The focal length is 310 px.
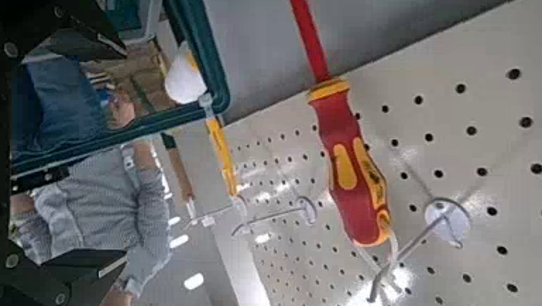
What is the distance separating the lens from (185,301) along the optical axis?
123.71 inches

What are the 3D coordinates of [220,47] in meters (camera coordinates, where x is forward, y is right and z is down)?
(0.481, -0.078, -0.166)

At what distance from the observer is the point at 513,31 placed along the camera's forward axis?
0.569ft

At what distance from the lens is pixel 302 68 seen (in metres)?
0.35

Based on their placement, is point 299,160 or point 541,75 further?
point 299,160

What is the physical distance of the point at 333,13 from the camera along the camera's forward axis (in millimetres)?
296

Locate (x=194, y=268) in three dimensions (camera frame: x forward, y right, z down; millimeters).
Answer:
(3244, -826, 1247)

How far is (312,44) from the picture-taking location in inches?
6.82

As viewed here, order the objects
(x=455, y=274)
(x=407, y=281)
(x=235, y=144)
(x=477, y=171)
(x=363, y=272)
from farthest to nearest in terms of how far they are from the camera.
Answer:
(x=235, y=144)
(x=363, y=272)
(x=407, y=281)
(x=455, y=274)
(x=477, y=171)

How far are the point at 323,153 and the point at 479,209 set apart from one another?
0.499 feet

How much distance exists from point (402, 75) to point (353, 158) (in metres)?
0.10

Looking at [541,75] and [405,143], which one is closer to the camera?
[541,75]

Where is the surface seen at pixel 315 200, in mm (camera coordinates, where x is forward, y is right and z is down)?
(359, 52, 56)

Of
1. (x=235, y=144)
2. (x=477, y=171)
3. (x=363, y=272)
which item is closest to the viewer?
(x=477, y=171)

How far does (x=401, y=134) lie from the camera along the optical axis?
0.25 m

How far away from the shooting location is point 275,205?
432 mm

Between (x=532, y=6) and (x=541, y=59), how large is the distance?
28 mm

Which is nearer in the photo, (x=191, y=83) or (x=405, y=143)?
(x=405, y=143)

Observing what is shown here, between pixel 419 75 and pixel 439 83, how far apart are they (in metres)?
0.01

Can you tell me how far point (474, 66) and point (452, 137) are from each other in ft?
0.16

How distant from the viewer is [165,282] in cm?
312.2

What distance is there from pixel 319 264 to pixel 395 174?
189mm

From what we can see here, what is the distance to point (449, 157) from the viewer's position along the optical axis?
221 millimetres
